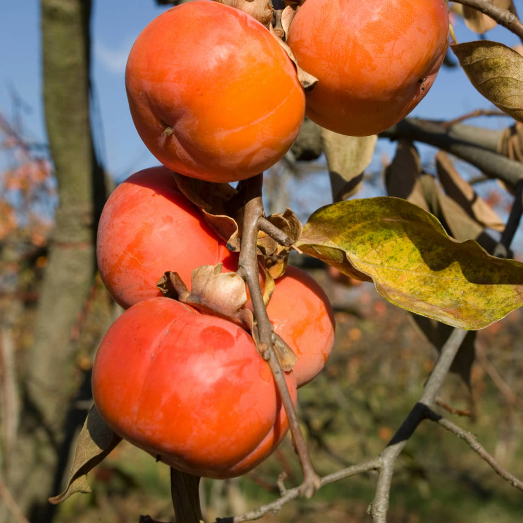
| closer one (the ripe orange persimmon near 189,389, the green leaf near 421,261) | the ripe orange persimmon |
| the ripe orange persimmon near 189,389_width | 0.067 m |
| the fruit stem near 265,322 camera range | 0.311 m |
